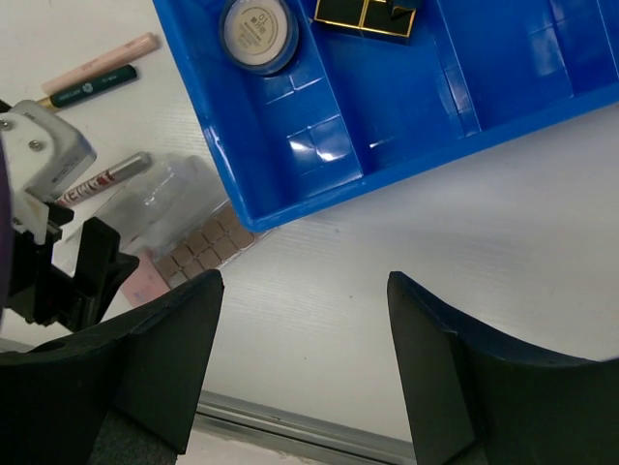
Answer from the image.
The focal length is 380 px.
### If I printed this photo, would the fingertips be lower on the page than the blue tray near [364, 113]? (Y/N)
Y

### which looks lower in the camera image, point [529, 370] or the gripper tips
Point [529, 370]

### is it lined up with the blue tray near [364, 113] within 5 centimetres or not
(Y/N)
N

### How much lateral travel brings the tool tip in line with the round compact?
Left: 4.2 centimetres

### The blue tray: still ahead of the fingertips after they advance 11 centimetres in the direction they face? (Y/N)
Y

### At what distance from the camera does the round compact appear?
Approx. 29.5 centimetres

